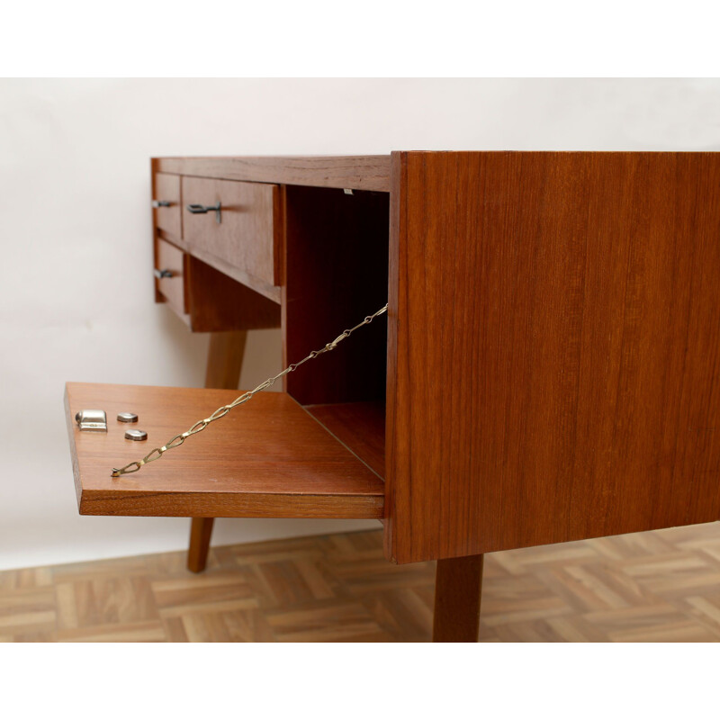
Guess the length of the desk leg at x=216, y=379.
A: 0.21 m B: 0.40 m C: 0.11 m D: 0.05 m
B
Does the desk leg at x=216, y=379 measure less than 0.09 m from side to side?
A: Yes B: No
A
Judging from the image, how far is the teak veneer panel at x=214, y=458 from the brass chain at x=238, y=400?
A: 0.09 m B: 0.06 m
B
